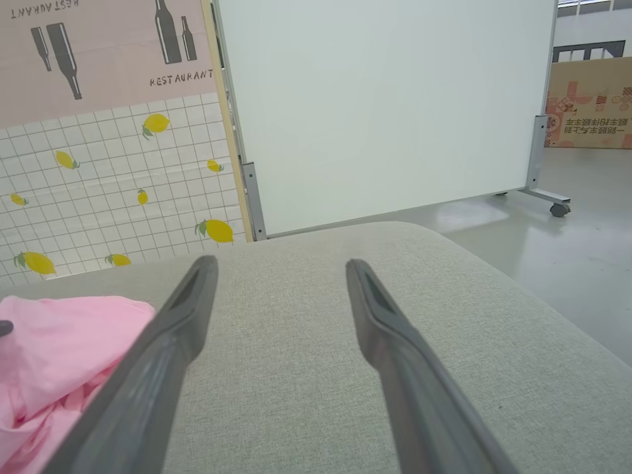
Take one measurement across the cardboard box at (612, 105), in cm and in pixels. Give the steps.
Real size ~ 44.9 cm
Edge pixels: (611, 148), (614, 58)
Size in pixels = sqrt((614 - 611)**2 + (148 - 58)**2) = 90 px
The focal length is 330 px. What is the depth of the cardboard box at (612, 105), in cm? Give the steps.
Depth = focal length * real size / size in pixels = 330 * 44.9 / 90 = 164.6 cm
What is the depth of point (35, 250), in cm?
102.1
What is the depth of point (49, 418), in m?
0.239
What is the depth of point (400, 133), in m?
1.131
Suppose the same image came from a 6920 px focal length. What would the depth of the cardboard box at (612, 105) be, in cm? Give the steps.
Depth = focal length * real size / size in pixels = 6920 * 44.9 / 90 = 3452.3 cm
